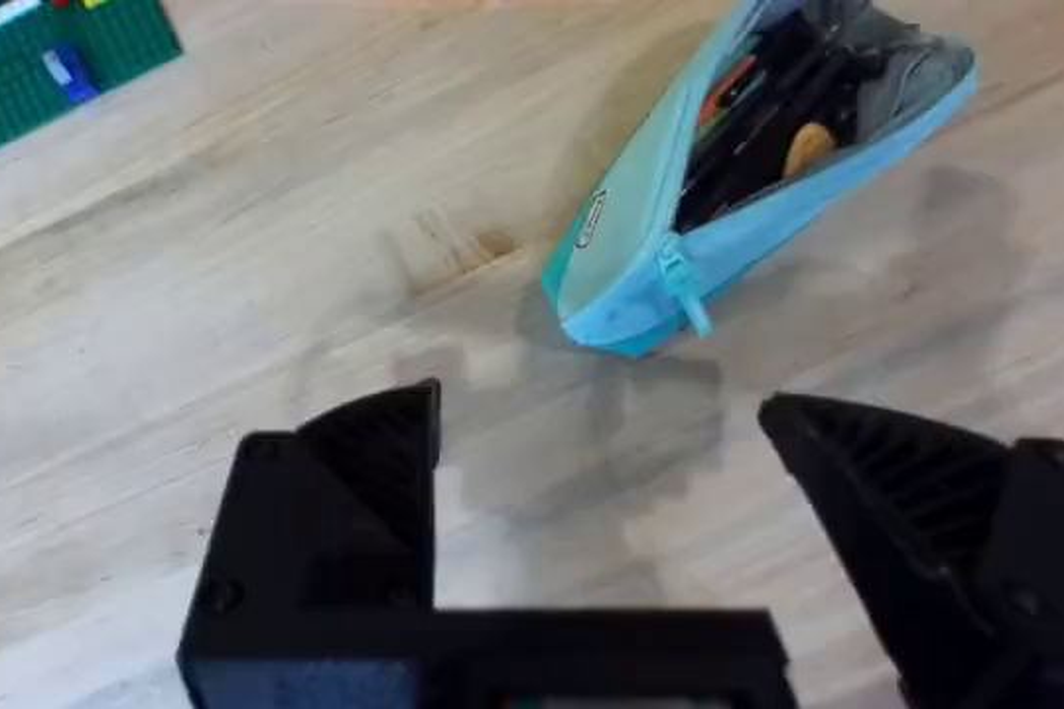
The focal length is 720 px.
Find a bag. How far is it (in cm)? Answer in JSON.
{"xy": [633, 274], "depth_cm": 34.1}
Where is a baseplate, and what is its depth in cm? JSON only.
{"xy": [2, 99], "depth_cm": 44.6}
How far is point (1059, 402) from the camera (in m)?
0.42
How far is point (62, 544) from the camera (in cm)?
44.5
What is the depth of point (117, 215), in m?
0.44
